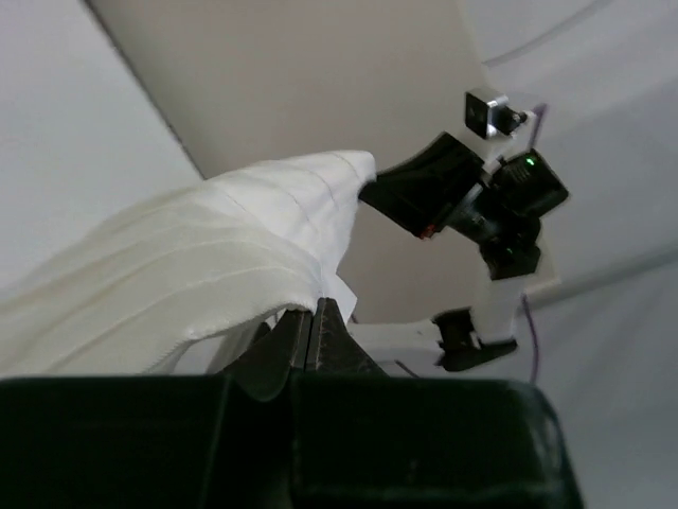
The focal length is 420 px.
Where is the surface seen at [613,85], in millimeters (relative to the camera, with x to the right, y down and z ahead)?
(497, -304, 722)

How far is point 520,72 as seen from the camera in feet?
2.406

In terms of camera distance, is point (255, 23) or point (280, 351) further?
point (255, 23)

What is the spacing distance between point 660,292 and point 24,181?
114.9 centimetres

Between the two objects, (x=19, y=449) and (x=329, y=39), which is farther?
(x=329, y=39)

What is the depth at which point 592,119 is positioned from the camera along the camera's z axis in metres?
0.751

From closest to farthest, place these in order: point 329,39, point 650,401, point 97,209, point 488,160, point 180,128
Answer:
1. point 488,160
2. point 97,209
3. point 329,39
4. point 180,128
5. point 650,401

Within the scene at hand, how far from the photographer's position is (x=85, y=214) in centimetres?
53.6

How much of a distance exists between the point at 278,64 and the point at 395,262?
478 millimetres

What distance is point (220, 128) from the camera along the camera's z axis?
867 mm

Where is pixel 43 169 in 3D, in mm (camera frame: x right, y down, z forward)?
(-355, -110, 509)

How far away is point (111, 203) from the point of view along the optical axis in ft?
1.923

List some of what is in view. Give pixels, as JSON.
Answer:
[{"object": "clothing", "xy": [212, 249]}]

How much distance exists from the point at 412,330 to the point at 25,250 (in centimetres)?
54.8

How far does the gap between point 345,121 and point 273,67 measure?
172 mm

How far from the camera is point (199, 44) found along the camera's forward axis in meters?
0.796

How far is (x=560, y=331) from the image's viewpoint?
95.8 cm

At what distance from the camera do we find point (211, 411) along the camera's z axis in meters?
0.037
